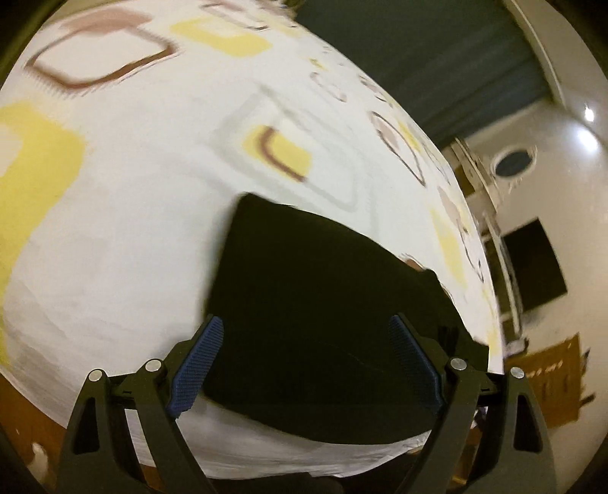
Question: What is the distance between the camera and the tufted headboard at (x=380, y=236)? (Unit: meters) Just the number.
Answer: no tufted headboard visible

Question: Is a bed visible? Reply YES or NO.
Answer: YES

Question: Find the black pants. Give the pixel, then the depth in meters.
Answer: (x=323, y=304), 0.190 meters

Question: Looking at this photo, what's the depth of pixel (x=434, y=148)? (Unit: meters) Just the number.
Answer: 1.413

